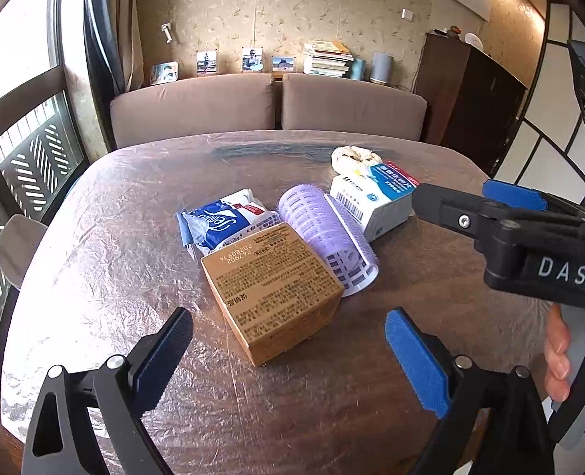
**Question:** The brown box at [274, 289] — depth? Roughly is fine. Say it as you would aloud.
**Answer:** twelve centimetres

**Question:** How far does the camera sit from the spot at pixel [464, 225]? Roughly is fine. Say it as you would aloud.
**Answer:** nine centimetres

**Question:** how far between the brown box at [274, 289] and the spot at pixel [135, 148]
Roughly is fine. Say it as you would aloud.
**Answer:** thirty-five centimetres

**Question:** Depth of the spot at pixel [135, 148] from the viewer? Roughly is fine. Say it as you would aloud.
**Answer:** thirty-one centimetres

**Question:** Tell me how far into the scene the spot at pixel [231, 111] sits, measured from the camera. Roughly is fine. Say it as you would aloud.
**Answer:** one hundred sixteen centimetres

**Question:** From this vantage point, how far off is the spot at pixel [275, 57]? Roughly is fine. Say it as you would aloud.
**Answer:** one hundred twenty-one centimetres

